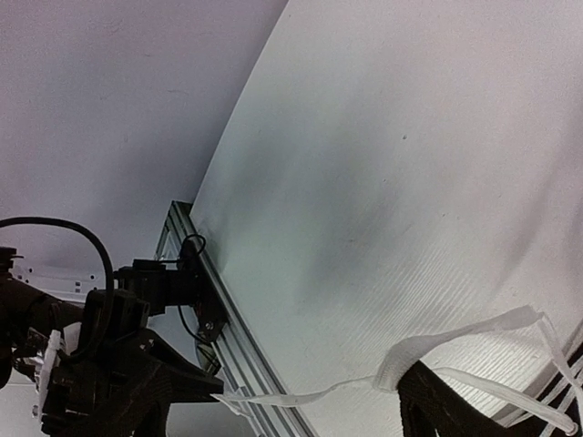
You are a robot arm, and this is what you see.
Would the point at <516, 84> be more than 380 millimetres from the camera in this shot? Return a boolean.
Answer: False
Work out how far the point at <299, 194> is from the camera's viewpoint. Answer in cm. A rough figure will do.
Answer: 39
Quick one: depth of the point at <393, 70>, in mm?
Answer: 297
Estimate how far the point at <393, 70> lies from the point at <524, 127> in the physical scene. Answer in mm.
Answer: 154
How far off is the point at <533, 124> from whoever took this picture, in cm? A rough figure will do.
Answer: 19
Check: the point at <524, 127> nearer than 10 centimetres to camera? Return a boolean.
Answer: False
